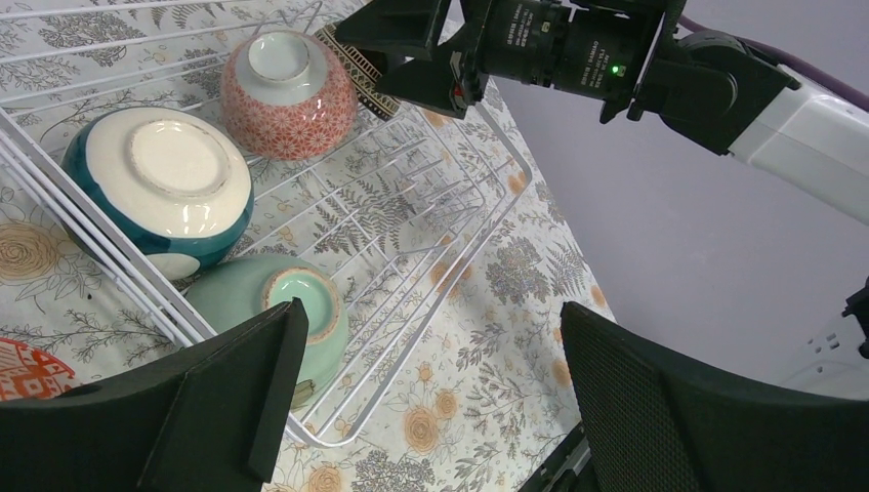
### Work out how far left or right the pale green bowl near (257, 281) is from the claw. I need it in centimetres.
Left: 11.1 centimetres.

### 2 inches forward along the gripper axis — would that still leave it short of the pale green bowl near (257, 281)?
Yes.

